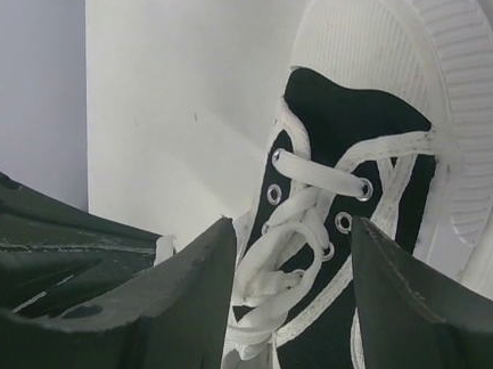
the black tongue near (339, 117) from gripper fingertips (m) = 0.05
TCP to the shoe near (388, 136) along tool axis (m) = 0.03
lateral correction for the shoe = right
